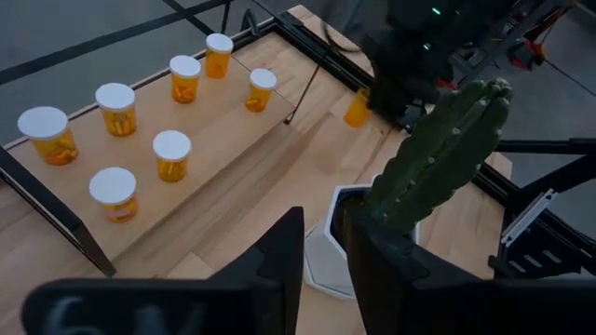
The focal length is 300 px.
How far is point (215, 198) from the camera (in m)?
0.481
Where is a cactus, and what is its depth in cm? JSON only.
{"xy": [452, 142], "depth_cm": 24.2}
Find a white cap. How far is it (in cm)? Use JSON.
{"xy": [42, 124], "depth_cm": 33.9}
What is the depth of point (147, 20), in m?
1.887
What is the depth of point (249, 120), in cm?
53.2
